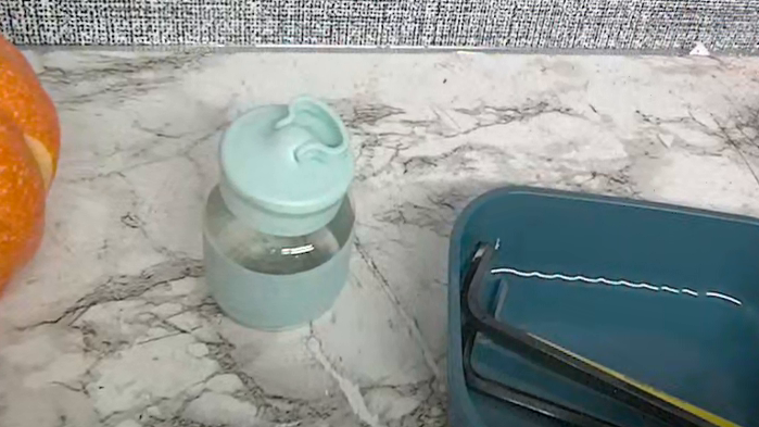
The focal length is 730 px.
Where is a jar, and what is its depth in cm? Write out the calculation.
Pixel: (278, 216)
Opposite edges: (277, 105), (277, 327)
Size in the image = 327 − 105 = 222 px
Actual size ≈ 11.4 cm
Distance from the camera = focal length × actual size / size in the image = 730 × 11.4 / 222 = 37.5 cm
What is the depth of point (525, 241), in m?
0.462
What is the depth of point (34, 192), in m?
0.337
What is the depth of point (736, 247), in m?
0.467
